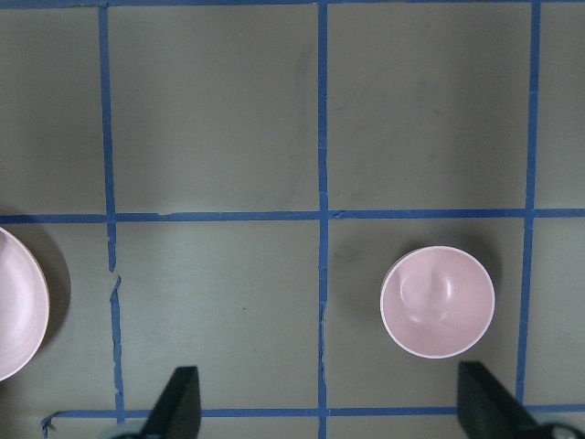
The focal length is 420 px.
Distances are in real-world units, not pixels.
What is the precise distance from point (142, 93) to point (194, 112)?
6.0 cm

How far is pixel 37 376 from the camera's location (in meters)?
0.50

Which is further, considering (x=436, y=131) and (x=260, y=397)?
(x=260, y=397)

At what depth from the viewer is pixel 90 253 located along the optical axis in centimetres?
48.5

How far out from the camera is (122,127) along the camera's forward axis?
18.59 inches

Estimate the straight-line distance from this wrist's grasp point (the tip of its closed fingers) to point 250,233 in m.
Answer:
0.33

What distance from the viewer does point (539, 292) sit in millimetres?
494

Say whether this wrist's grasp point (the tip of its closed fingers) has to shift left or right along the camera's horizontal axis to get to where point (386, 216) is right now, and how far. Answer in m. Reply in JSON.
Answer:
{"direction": "right", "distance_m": 0.093}

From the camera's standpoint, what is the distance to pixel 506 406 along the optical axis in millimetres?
115

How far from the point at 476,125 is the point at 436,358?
27.4cm

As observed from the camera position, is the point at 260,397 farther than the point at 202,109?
Yes

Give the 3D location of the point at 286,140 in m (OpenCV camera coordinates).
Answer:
(-0.008, -0.090, 0.474)

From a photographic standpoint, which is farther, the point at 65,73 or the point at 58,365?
the point at 58,365

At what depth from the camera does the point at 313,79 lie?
0.47 metres

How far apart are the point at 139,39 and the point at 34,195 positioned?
211mm

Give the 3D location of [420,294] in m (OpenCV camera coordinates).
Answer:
(0.147, 0.085, 0.490)

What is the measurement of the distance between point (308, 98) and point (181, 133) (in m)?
0.15

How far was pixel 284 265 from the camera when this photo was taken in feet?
1.60

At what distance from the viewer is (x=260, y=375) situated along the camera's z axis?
1.645 ft

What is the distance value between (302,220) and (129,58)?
26.0 centimetres

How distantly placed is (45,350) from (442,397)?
0.47 meters

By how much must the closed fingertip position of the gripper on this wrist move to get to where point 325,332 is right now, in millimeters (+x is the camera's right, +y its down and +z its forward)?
(25, 73, 337)

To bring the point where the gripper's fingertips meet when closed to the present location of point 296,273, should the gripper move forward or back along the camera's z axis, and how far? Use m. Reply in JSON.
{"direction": "forward", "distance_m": 0.329}

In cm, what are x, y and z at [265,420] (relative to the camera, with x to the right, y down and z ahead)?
(-3.4, 23.9, 50.8)

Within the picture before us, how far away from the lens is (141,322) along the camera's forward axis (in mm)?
494
